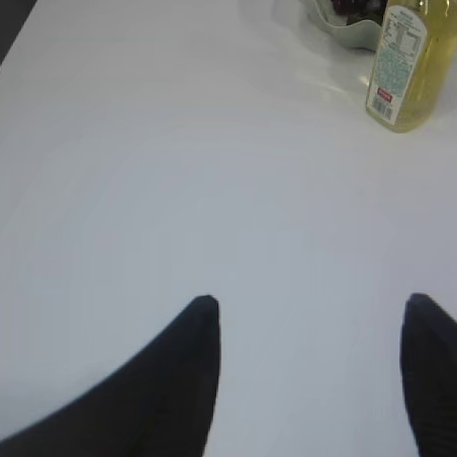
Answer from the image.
### Identify whether the bottle located at x=428, y=7 is left or right of the gripper in the image.
right

### Would the gripper still be short of the bottle located at x=428, y=7 after advancing 60 cm in the direction it points? True or false?
False

